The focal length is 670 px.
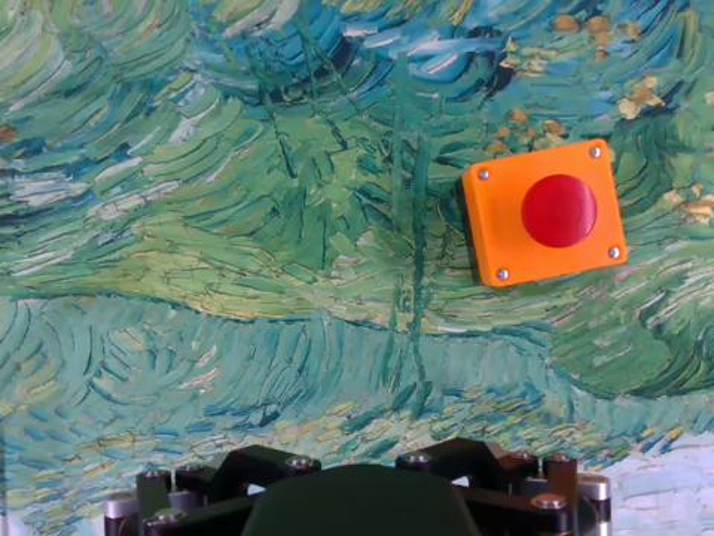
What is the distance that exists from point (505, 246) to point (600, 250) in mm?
53

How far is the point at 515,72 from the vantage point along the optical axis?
0.44 meters

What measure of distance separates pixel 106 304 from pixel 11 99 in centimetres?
14.5

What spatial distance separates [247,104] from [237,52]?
34 mm

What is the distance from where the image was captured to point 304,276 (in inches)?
17.33

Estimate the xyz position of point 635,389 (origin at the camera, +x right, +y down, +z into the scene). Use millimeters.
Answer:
(184, 80, 443)

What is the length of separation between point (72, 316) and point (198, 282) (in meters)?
0.08

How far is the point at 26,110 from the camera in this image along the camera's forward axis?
1.436ft

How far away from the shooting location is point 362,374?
0.44 metres

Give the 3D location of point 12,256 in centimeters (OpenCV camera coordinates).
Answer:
(-22.3, -0.7, 43.8)

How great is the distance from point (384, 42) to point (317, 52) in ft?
0.14

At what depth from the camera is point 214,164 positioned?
439 mm

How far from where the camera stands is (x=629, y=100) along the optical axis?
44.2 cm

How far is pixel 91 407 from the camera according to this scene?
0.44 m

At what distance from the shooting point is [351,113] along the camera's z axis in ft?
1.45

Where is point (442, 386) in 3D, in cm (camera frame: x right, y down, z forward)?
(5.6, 7.8, 44.2)

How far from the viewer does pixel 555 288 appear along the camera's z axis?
0.44 m

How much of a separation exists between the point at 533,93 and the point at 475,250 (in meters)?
0.11
